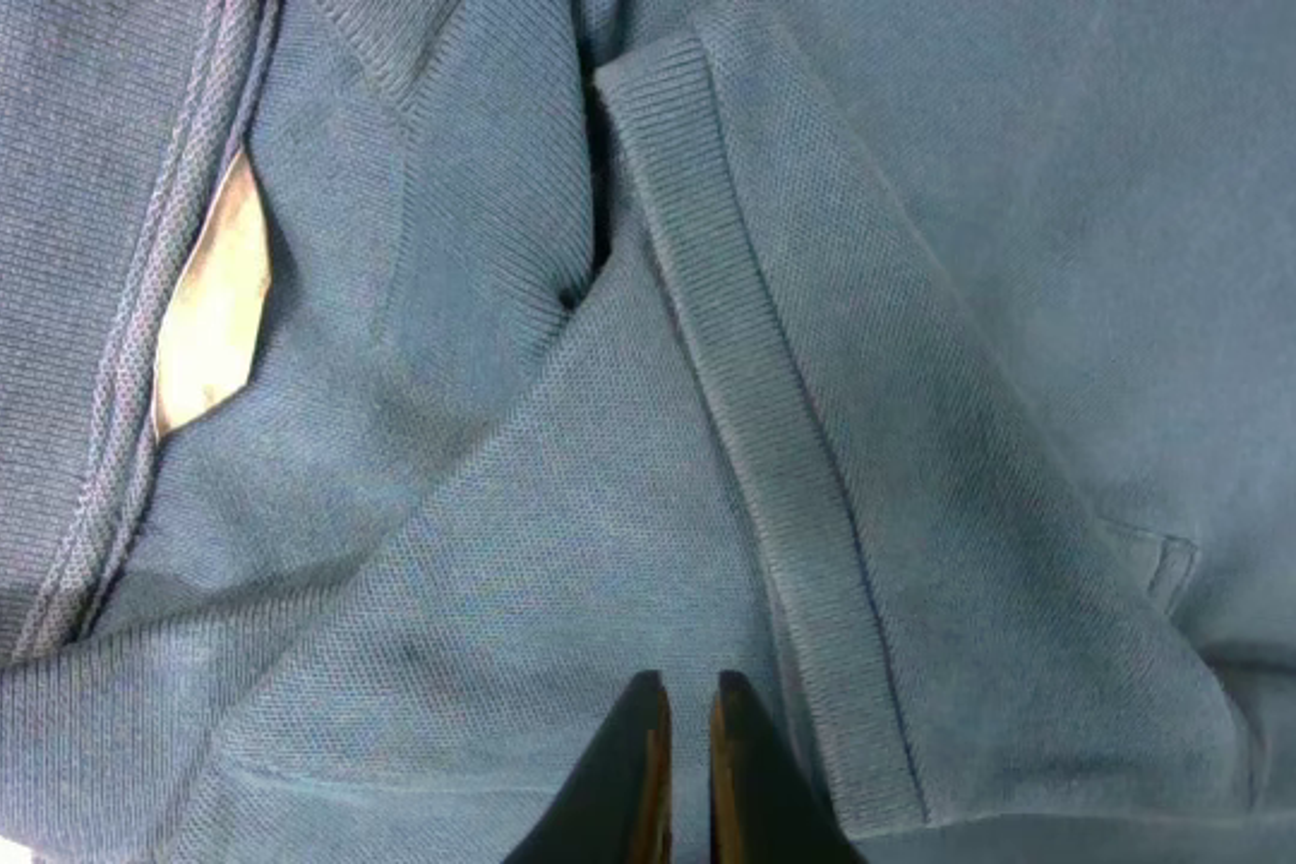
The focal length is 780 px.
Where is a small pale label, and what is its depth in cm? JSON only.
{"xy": [207, 337], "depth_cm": 13.3}
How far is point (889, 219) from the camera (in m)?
0.151
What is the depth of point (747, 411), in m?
0.147
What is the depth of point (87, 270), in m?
0.127
